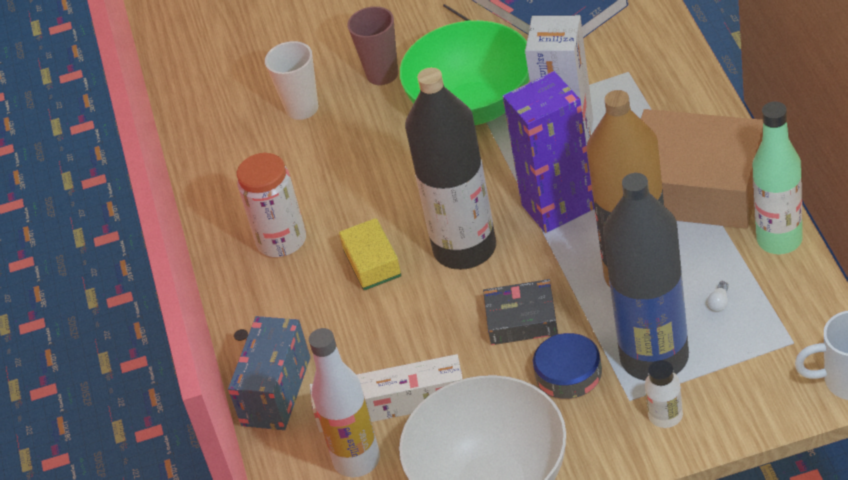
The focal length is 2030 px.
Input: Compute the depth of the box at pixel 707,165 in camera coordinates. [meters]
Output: 2.67 m
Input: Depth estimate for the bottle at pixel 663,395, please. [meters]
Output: 2.44 m
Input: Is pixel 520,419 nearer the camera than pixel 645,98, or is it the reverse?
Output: pixel 520,419
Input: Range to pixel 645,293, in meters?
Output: 2.41 m
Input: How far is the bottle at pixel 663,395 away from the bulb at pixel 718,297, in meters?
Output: 0.20 m
